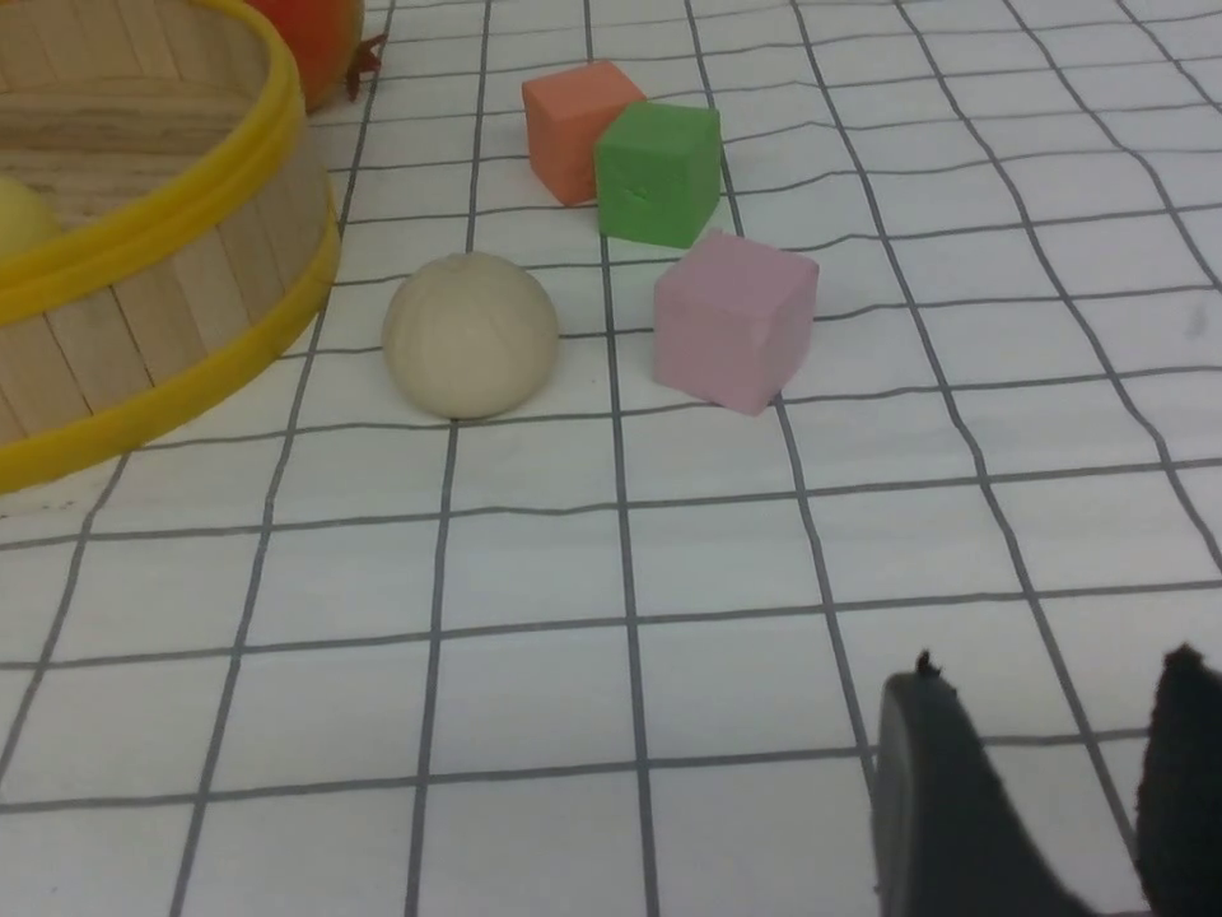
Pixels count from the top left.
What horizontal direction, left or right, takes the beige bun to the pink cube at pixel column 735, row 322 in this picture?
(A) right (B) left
A
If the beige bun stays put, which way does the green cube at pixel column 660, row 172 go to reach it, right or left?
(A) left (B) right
A
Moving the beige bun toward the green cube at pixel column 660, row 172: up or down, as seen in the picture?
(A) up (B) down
A
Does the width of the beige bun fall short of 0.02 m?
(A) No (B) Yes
A
